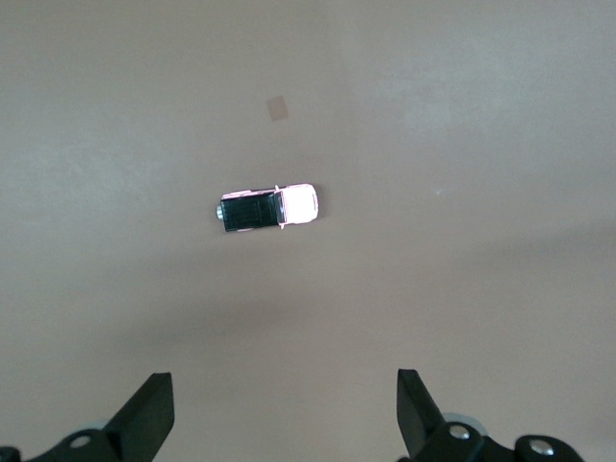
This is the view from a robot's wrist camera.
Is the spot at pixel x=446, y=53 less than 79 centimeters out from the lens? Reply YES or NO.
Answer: YES
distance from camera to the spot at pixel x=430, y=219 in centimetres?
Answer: 52.2 centimeters
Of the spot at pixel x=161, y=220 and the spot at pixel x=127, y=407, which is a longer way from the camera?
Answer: The spot at pixel x=161, y=220
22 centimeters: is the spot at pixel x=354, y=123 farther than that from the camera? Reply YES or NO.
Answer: YES
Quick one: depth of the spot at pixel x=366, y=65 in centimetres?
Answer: 49.2 centimeters
